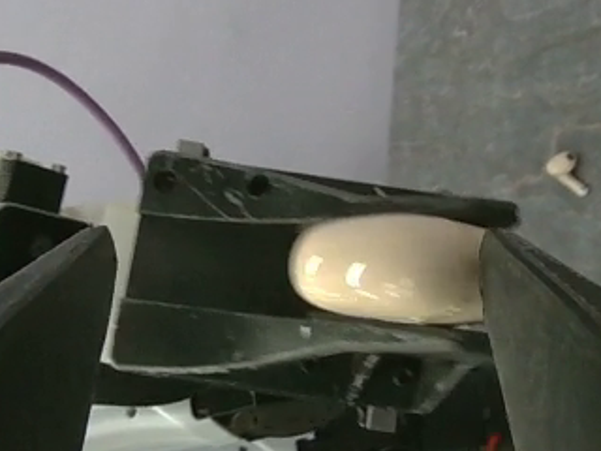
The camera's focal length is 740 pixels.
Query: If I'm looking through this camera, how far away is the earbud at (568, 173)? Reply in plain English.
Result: Measured from the camera, the earbud at (568, 173) is 45.4 cm away.
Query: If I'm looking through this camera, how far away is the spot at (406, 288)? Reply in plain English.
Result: Measured from the camera, the spot at (406, 288) is 16.1 cm away.
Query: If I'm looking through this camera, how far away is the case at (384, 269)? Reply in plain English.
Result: Measured from the camera, the case at (384, 269) is 16.3 cm away.
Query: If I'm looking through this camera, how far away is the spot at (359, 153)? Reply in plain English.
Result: Measured from the camera, the spot at (359, 153) is 81.9 cm away.
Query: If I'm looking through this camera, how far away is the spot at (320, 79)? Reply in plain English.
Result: Measured from the camera, the spot at (320, 79) is 78.0 cm away.
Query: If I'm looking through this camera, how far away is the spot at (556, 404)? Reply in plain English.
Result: Measured from the camera, the spot at (556, 404) is 10.7 cm away.
